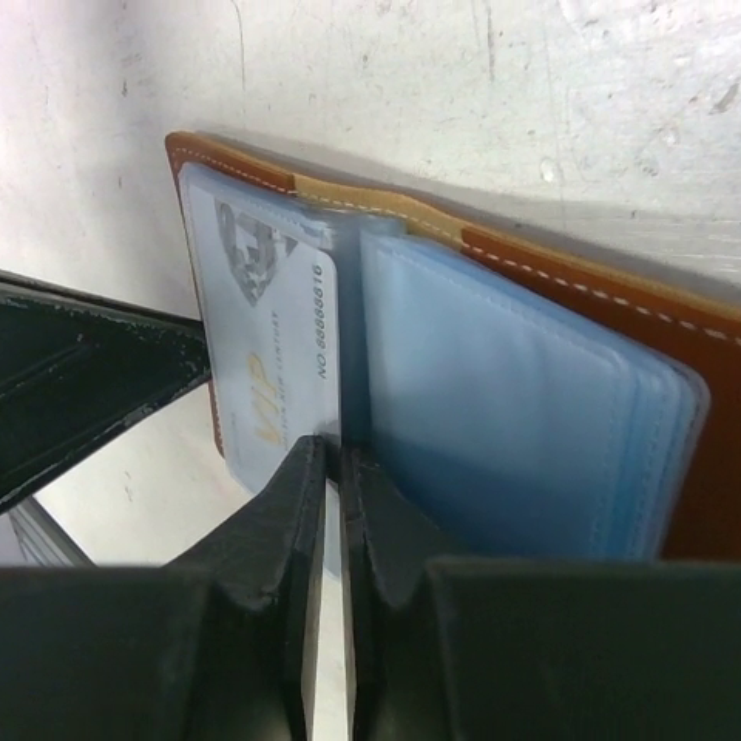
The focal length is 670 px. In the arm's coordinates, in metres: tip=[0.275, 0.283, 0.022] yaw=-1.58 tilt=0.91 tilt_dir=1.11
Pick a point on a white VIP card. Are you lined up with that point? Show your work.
White VIP card: at (266, 277)
Going straight down, the gripper lands at: (376, 428)
Gap right in the picture ~ -0.020 m
Gap up in the picture ~ 0.035 m
Picture right, in the arm's axes = (cos(yaw), sin(yaw)) = (cos(-1.58), sin(-1.58)) = (-0.009, -1.000)
Picture up, in the arm's axes = (-sin(yaw), cos(yaw)) = (1.000, -0.009)
Move = gap right * picture right + gap up * picture up = -0.020 * (-0.009, -1.000) + 0.035 * (1.000, -0.009) = (0.035, 0.020) m
New position = tip + move = (0.275, 0.283) + (0.035, 0.020) = (0.310, 0.303) m
Distance to move = sqrt(0.035**2 + 0.020**2) = 0.040 m
Lined up (within 0.02 m)? 0.040 >= 0.02, so no
